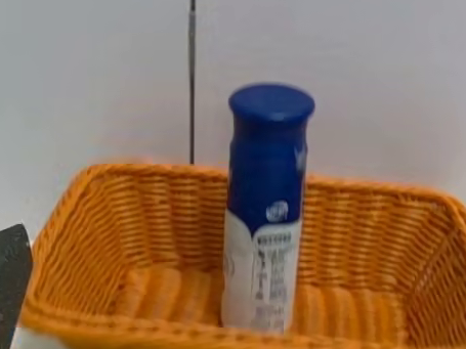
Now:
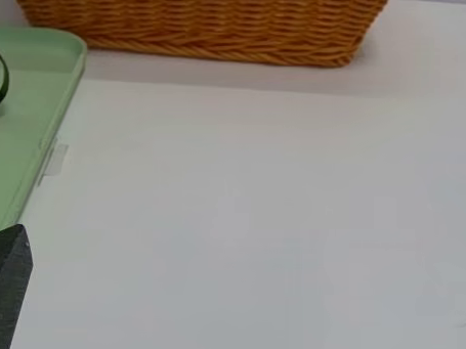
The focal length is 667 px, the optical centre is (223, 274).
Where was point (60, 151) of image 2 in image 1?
out of view
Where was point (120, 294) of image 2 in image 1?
out of view
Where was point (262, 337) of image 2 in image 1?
out of view
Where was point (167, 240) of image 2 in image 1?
out of view
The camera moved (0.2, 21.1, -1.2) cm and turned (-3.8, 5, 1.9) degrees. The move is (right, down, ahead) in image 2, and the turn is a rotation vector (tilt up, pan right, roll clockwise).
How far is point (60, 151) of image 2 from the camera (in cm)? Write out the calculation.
Same point in image 1: out of view, so can't triangulate
Depth ~ 36.4 cm
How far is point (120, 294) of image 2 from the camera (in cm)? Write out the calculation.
Same point in image 1: out of view, so can't triangulate
Depth ~ 28.2 cm
